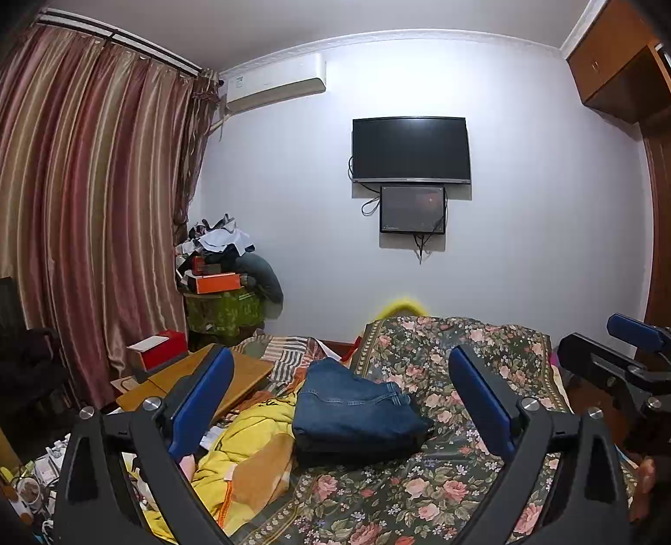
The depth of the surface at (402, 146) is 5 feet.
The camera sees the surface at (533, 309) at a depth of 5 feet.
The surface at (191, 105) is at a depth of 5 feet.
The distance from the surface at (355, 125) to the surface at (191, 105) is 5 feet.
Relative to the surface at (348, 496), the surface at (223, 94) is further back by 5 feet.
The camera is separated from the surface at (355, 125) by 5 feet.
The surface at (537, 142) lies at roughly 4 feet from the camera.
